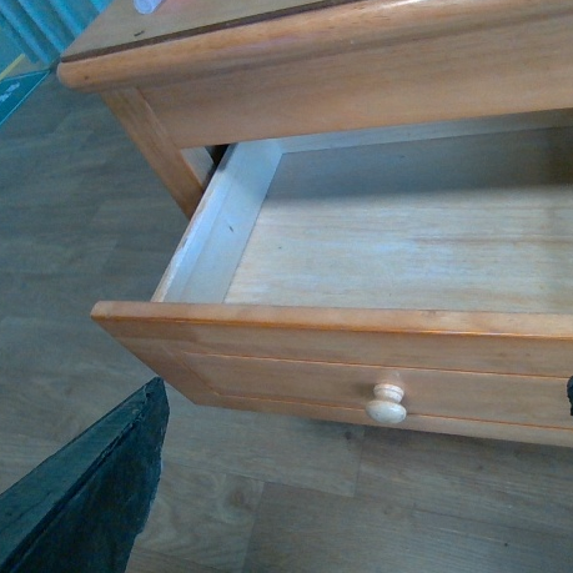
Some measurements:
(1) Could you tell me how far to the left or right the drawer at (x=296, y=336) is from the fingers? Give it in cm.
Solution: 2.2 centimeters to the left
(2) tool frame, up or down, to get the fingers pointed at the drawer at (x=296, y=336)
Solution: down
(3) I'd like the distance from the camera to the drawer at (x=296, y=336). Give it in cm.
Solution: approx. 27.4 centimeters
